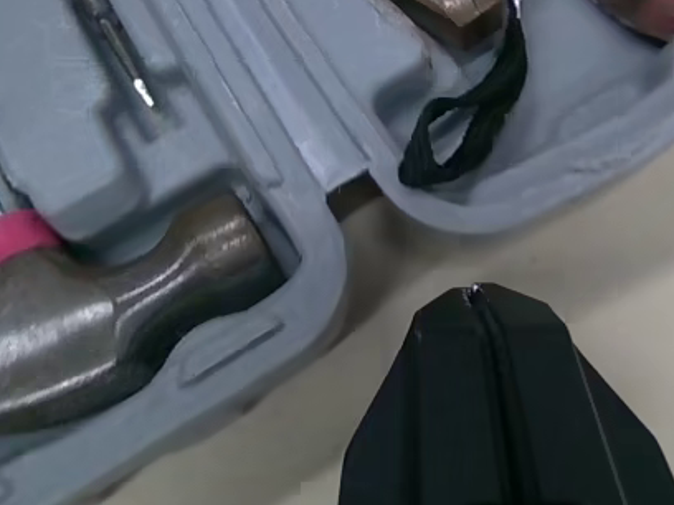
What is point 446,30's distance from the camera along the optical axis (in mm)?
110

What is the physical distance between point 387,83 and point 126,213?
1.87 inches

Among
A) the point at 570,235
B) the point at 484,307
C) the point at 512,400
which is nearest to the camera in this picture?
the point at 512,400

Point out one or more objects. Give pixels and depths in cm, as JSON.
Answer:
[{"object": "tape measure strap", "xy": [466, 121], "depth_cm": 10.5}]

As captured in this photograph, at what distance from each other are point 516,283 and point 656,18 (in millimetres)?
52

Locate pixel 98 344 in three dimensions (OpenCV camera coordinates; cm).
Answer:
(-3.5, 1.4, 10.0)

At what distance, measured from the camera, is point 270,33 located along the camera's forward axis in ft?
0.37

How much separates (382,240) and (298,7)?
43 millimetres

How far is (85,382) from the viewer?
99mm

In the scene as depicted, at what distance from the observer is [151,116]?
0.11 meters

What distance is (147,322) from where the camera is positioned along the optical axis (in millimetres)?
100

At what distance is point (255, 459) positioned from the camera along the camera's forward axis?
0.11 m

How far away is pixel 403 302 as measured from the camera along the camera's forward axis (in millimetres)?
113

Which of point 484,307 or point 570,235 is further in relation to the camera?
point 570,235

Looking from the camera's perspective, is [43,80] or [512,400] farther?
[43,80]

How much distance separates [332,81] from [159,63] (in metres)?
0.03

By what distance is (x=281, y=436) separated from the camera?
0.11m

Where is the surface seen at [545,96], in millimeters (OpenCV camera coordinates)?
(37, -27, 111)
